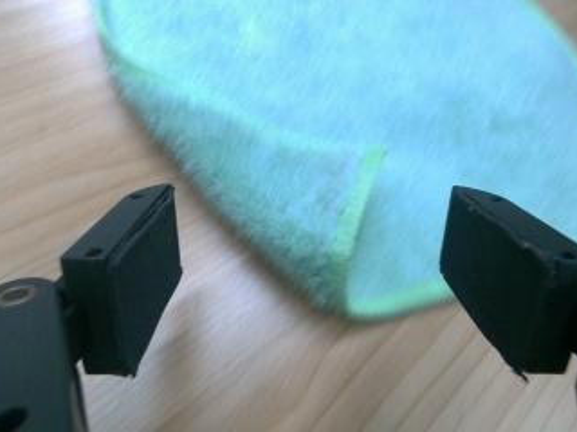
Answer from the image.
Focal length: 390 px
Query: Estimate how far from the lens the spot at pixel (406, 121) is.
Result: Roughly 180 mm from the viewpoint.
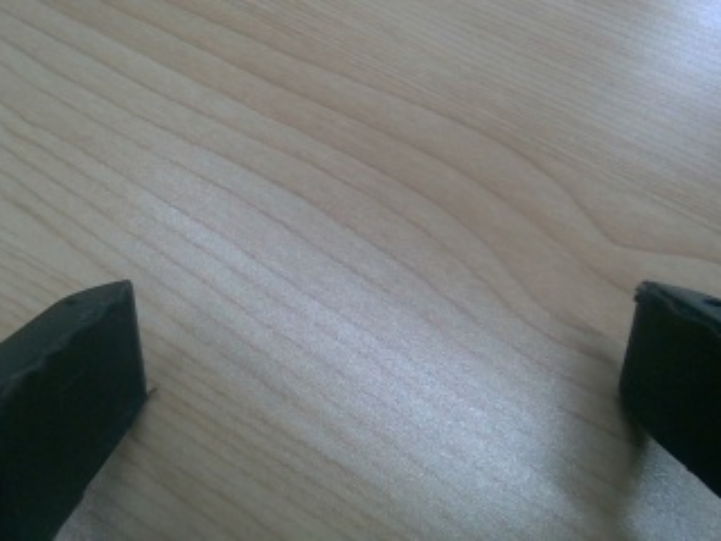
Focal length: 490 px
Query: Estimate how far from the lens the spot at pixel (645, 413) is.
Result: Roughly 84 mm from the viewpoint.
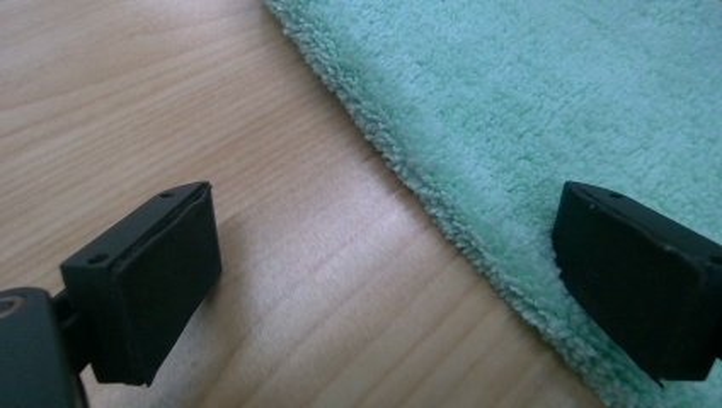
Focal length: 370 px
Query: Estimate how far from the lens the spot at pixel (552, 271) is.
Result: Roughly 87 mm from the viewpoint.
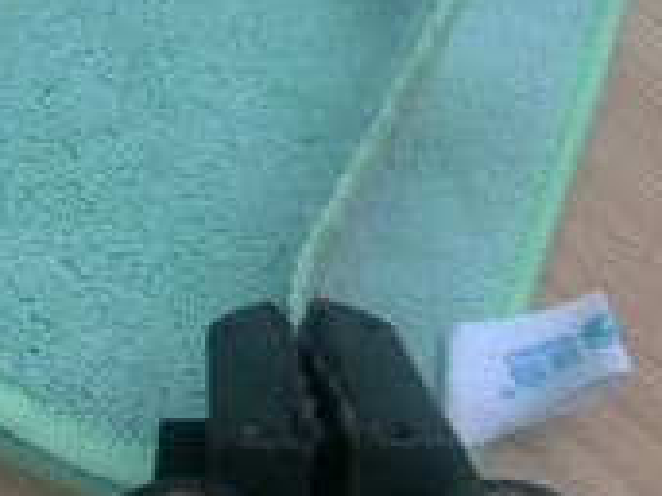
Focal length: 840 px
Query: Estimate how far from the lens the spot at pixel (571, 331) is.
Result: Roughly 152 mm from the viewpoint.
